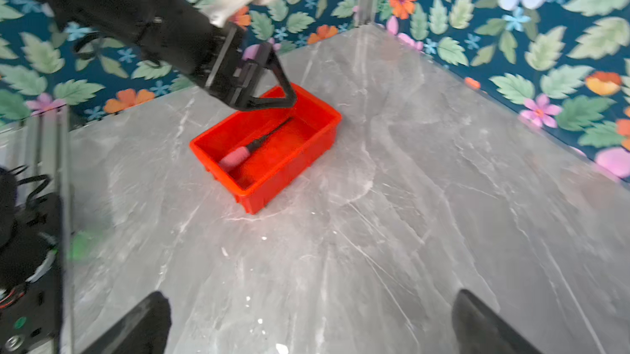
Robot, how far forward along the tool axis is the screwdriver from your fingertips? Round it. Say it as you would aloud.

Thirty-four centimetres.

